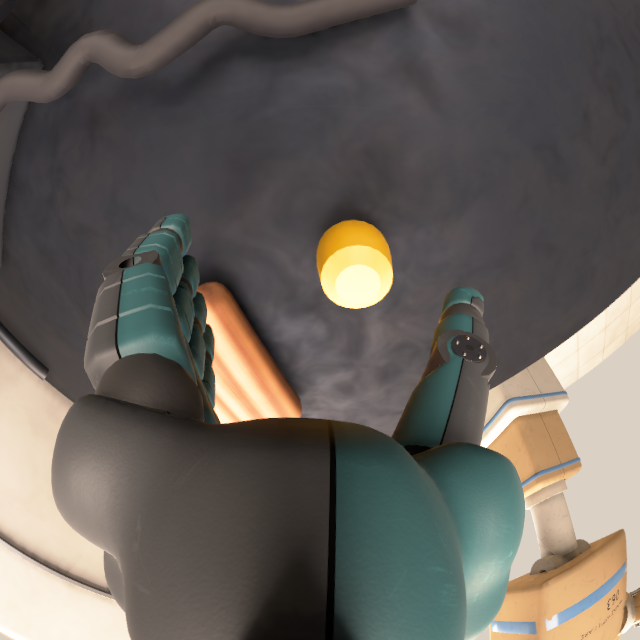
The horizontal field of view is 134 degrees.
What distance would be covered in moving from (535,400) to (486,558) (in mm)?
739

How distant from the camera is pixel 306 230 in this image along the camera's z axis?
0.811ft

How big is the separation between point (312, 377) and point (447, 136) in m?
0.331

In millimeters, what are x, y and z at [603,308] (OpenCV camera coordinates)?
(473, -19, 280)

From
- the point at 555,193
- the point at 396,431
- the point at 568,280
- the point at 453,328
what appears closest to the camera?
the point at 396,431

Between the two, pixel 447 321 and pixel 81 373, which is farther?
pixel 81 373

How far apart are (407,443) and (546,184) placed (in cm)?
29.9

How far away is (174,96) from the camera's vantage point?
16.1 cm

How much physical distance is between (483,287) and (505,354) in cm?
14.2

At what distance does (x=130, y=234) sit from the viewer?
0.805 feet

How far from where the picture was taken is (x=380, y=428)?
46.3 cm

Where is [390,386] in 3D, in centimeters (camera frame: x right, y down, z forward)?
(10.4, 9.8, 38.5)

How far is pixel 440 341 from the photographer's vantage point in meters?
0.116

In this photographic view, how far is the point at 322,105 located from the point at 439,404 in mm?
227

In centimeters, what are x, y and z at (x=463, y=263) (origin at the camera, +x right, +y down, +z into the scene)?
(15.3, -6.0, 26.0)

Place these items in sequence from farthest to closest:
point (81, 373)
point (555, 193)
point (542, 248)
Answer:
point (81, 373) → point (542, 248) → point (555, 193)

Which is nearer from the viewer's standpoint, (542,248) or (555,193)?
(555,193)

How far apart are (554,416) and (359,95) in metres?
0.833

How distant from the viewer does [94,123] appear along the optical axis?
161mm

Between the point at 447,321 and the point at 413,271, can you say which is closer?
the point at 447,321

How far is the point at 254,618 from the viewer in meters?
0.013

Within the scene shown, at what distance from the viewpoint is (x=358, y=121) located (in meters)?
0.183

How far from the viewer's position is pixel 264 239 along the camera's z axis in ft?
0.832
